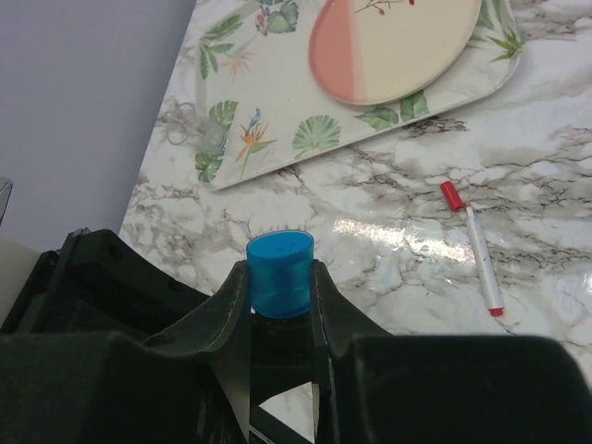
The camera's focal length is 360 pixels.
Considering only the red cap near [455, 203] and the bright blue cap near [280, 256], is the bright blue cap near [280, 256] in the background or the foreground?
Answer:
the foreground
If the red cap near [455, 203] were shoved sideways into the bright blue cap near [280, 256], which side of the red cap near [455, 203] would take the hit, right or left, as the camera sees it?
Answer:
left
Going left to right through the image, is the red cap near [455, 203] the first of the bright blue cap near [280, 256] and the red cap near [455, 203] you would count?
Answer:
no
